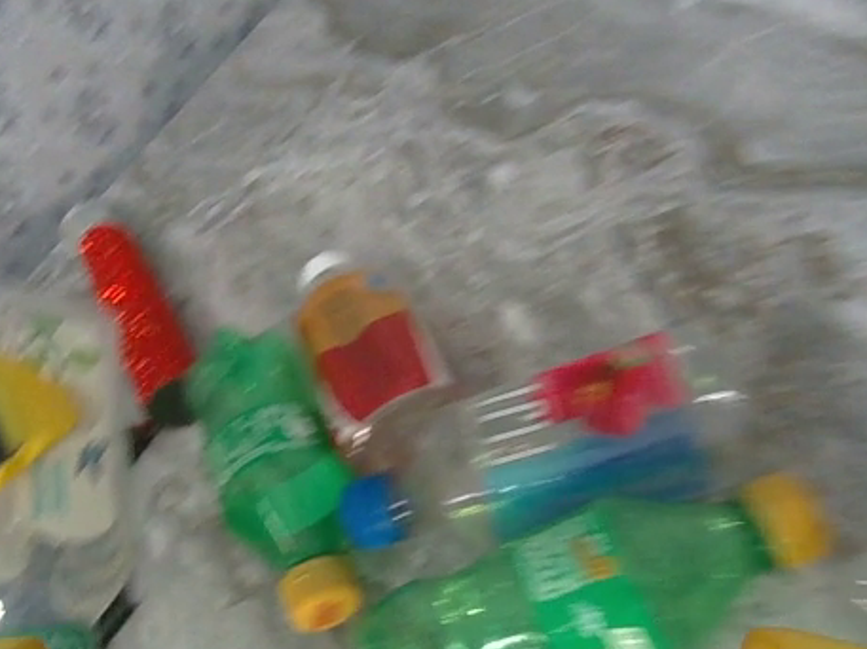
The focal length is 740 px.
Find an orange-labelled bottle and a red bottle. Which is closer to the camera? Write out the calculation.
Orange-labelled bottle: at (365, 352), depth ~ 32.5 cm
Red bottle: at (135, 314), depth ~ 45.9 cm
Compare the depths: 32.5 < 45.9
Answer: orange-labelled bottle
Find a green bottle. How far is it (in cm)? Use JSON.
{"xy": [556, 627], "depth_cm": 22.9}
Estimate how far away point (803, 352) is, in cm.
30.2
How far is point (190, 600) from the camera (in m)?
0.370
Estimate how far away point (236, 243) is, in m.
0.515
